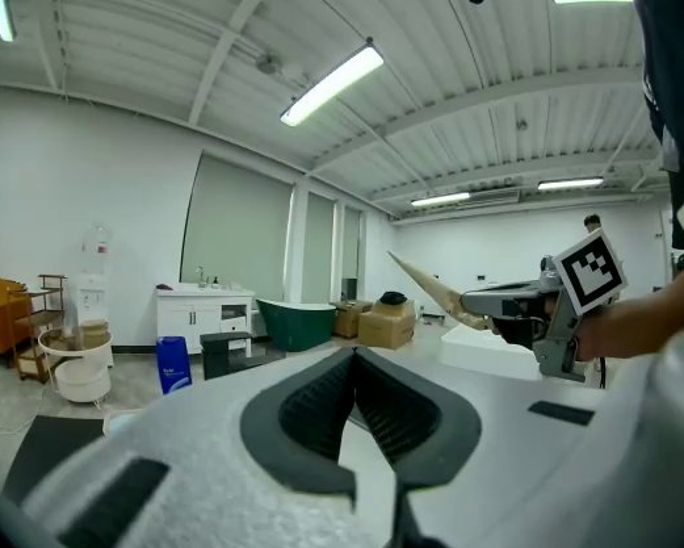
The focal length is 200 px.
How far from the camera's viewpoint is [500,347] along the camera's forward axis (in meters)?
1.24

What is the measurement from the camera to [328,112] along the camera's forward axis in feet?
6.31

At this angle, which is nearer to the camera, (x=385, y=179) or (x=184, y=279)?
(x=184, y=279)

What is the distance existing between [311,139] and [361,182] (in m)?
1.56

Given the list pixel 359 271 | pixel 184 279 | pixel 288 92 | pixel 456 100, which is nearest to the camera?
pixel 456 100

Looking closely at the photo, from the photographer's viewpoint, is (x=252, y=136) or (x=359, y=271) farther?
(x=359, y=271)

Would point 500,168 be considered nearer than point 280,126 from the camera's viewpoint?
No

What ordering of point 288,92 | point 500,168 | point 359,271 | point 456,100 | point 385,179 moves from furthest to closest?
point 359,271 > point 385,179 > point 500,168 > point 288,92 > point 456,100

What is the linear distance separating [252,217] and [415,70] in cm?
281.5

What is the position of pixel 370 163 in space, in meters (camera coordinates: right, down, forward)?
(0.491, -1.902, 3.067)

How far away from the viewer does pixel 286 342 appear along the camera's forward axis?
8.564ft

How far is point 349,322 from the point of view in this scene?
3.23 m

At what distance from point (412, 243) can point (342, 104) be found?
4112mm

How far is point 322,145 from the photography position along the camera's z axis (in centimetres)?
262.7

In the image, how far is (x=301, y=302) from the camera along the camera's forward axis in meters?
3.46

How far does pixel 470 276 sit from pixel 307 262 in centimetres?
368.2

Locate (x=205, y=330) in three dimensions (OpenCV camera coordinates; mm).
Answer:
(-1437, 624, 1869)

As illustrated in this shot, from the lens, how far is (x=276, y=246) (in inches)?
124.85

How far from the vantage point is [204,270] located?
2.36 meters

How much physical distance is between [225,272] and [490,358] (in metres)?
3.13

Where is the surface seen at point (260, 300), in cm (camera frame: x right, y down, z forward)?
(-104.6, 35.1, 247.5)

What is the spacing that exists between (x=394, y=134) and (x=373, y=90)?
2.013 feet

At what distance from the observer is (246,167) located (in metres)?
2.62
